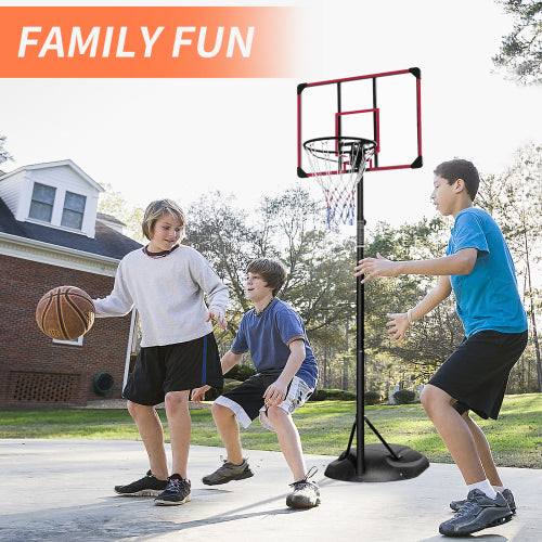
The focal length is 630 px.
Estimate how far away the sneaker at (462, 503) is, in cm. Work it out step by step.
Opposite edges: (449, 505), (516, 506)
Actual size parallel to the image plane ≈ 32.6 cm
Size in the image = sqrt((516 - 449)^2 + (506 - 505)^2) = 67 px
Depth = focal length * actual size / size in the image = 630 * 32.6 / 67 = 306.5 cm
